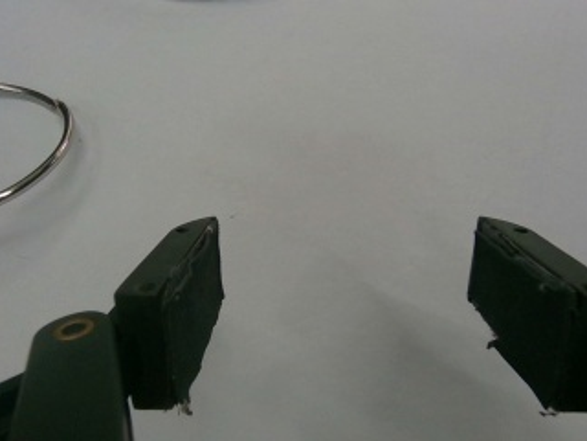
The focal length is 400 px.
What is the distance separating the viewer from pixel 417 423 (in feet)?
0.376

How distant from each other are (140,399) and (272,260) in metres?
0.075

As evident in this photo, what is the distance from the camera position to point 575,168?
0.519ft

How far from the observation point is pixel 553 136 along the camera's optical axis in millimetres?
166

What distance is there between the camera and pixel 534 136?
16.7 cm

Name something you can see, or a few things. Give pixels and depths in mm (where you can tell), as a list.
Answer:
- pale bench (400, 118): 173 mm
- metal key ring (32, 180)

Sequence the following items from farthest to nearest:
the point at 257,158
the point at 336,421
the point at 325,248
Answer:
the point at 257,158 → the point at 325,248 → the point at 336,421

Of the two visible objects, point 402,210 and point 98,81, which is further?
point 98,81

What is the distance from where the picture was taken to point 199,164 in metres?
0.164

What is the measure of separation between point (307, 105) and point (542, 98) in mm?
109

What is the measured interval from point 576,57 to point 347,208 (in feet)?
0.485

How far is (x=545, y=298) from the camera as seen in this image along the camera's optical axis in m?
0.068

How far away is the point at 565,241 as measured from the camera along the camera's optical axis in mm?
142

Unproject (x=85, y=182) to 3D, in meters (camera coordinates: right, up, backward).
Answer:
(-0.082, 0.015, -0.161)

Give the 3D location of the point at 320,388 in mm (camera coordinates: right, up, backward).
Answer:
(8, -51, -121)

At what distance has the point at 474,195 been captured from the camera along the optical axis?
0.502 ft

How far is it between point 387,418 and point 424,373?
18mm

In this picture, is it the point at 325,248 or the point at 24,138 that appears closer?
the point at 325,248
